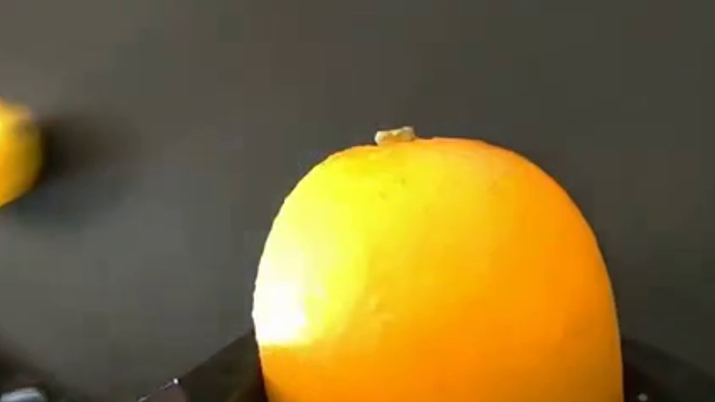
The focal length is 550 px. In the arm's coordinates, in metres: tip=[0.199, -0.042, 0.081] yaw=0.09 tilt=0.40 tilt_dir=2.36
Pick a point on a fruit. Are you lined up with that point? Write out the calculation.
Fruit: pixel (438, 338)
Where the gripper would land: (433, 338)
Gap right in the picture ≈ 0.009 m
Gap up in the picture ≈ 0.009 m
Picture right, in the arm's axes = (cos(yaw), sin(yaw)) = (cos(0.09), sin(0.09)) = (0.996, 0.090)
Picture up, in the arm's axes = (-sin(yaw), cos(yaw)) = (-0.090, 0.996)
Move = gap right × picture right + gap up × picture up = 0.009 × (0.996, 0.090) + 0.009 × (-0.090, 0.996) = (0.008, 0.010) m
Target = tip + move = (0.199, -0.042) + (0.008, 0.010) = (0.207, -0.032) m
Length of the move = √(0.008² + 0.010²) = 0.013 m
Lined up (within 0.02 m)? 0.013 < 0.02, so yes
